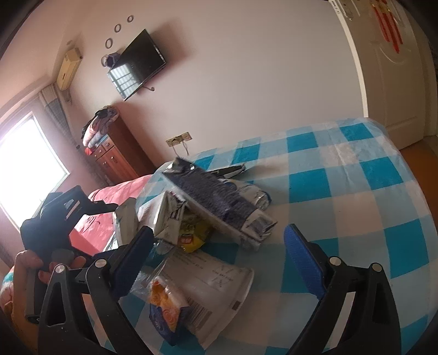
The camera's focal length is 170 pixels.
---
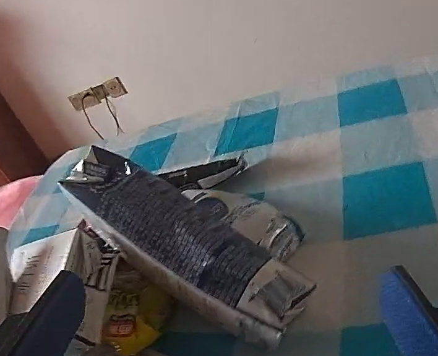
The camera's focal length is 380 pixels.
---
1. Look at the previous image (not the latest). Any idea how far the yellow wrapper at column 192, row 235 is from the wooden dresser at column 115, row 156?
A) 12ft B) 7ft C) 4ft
B
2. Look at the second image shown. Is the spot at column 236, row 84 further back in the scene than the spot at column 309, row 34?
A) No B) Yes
B
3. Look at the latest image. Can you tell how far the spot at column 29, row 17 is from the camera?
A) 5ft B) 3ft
A
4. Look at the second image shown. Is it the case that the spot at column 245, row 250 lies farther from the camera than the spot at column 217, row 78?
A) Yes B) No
B
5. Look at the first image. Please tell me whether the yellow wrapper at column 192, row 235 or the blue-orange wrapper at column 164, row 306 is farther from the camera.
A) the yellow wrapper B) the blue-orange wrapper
A
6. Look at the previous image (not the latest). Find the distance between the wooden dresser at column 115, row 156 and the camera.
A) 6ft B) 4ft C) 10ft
A
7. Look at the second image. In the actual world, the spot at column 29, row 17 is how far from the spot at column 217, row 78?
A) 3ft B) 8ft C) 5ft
A
